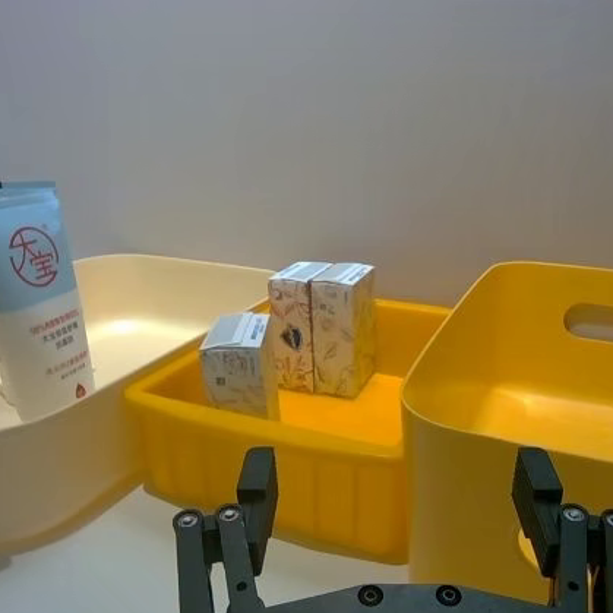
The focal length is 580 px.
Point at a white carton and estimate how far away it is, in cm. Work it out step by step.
Pixel: (341, 291)
Endpoints: (342, 263), (344, 395)
Span in the image = sqrt((344 - 342)**2 + (395 - 263)**2) = 132 px
Physical span ~ 10.7 cm
Depth = focal length * physical span / span in the image = 580 * 10.7 / 132 = 47.0 cm
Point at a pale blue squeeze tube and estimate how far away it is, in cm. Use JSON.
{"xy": [16, 237], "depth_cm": 34.4}
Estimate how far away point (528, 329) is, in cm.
48.1
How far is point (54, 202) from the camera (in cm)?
38.1
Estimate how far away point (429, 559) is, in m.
0.255
